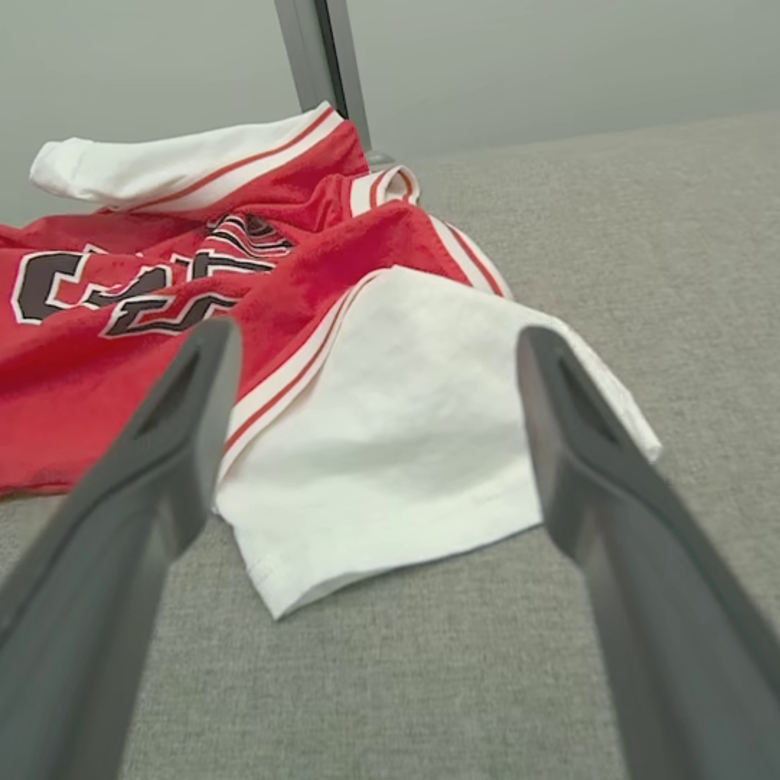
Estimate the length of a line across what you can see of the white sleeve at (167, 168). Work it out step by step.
Actual size ≈ 13.6 cm
Opposite edges: (37, 186), (310, 149)
Size in pixels = √((310 - 37)² + (186 - 149)²) = 275 px
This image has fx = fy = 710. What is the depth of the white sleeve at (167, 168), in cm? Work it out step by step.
Depth = focal length × actual size / size in pixels = 710 × 13.6 / 275 = 35.1 cm
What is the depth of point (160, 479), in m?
0.078
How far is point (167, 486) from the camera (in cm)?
7.9
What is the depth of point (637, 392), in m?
0.245
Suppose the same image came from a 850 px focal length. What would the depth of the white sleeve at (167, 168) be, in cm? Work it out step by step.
Depth = focal length × actual size / size in pixels = 850 × 13.6 / 275 = 42.0 cm
